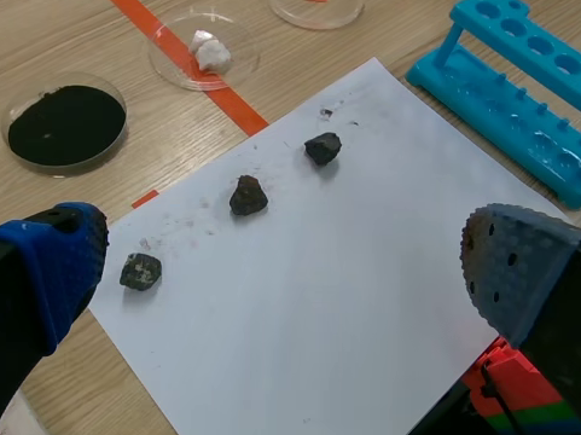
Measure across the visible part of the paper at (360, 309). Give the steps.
True size ≈ 21.1 cm
Edges: (242, 144), (430, 408)
Size in pixels = sqrt((430 - 242)^2 + (408 - 144)^2) = 324 px
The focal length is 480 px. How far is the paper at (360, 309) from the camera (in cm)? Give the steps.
Distance = focal length * true size / size in pixels = 480 * 21.1 / 324 = 31.3 cm
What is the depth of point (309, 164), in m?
0.35
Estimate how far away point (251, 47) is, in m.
0.40
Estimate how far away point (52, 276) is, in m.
0.10
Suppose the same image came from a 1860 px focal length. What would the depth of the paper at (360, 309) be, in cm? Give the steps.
Distance = focal length * true size / size in pixels = 1860 * 21.1 / 324 = 121.1 cm
